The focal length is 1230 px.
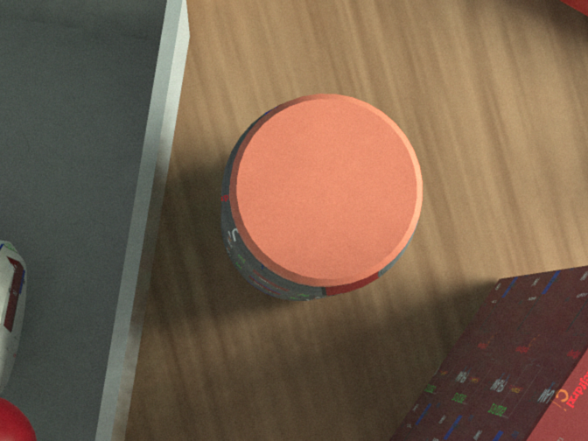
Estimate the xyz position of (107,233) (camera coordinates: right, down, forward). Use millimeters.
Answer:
(-75, 5, 495)

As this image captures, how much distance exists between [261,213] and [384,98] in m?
0.15

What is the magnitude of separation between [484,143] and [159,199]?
0.450ft

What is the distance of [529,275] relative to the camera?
17.90 inches

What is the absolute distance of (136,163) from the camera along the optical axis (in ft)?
1.63

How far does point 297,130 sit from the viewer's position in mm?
373

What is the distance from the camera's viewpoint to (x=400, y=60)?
51.1cm

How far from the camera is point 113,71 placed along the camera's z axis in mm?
500

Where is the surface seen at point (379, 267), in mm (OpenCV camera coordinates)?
(26, 14, 372)

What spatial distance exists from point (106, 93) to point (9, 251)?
0.08m

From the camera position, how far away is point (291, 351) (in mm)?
498

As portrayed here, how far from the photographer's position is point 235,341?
49.7 centimetres

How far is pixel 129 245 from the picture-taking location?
0.42m

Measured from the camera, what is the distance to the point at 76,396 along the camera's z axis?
48.9 centimetres

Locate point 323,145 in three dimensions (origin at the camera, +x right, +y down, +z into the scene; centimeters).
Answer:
(0.9, -2.3, 37.3)
